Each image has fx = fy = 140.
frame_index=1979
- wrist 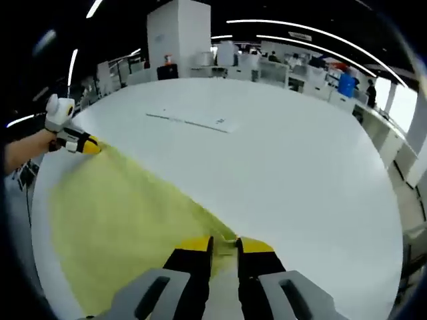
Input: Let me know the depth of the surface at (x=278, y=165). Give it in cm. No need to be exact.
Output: 20 centimeters
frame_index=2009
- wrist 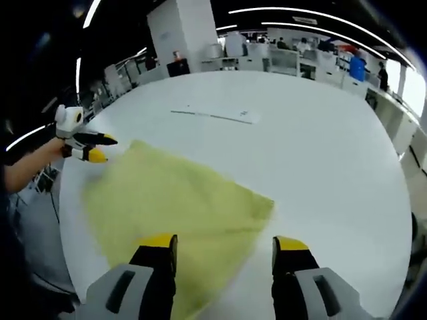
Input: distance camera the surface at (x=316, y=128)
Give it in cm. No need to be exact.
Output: 26 centimeters
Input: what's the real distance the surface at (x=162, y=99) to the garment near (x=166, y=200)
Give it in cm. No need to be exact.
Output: 56 centimeters
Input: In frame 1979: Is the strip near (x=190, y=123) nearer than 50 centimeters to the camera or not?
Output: yes
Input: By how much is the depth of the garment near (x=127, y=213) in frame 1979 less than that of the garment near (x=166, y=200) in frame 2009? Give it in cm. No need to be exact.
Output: 5 centimeters
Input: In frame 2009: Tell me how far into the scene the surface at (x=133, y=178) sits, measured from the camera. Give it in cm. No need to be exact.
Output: 24 centimeters
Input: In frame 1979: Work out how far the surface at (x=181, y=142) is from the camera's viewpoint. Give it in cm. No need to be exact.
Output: 25 centimeters
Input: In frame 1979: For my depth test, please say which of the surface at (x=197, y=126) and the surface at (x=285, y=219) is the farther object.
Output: the surface at (x=197, y=126)
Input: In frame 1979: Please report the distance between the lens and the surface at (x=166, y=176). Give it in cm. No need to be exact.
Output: 19 centimeters
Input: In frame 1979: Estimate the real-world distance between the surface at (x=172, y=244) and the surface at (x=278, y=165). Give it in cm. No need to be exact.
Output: 18 centimeters
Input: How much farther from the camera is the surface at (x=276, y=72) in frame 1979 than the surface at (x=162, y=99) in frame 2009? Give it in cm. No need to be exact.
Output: 92 centimeters
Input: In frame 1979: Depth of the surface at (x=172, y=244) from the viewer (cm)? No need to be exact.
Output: 11 centimeters
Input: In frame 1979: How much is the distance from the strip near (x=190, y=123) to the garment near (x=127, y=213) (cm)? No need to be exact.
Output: 23 centimeters
